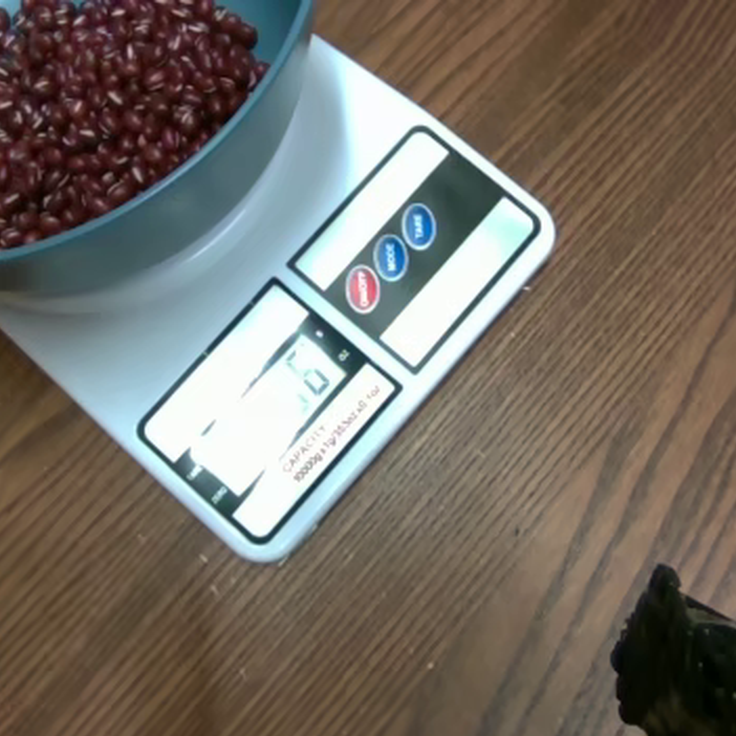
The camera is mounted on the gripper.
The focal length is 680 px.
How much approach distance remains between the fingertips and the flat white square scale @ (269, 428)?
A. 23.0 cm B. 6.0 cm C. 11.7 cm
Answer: C
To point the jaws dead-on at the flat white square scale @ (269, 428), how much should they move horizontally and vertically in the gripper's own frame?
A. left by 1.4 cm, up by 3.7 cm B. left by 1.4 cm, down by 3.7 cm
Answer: B
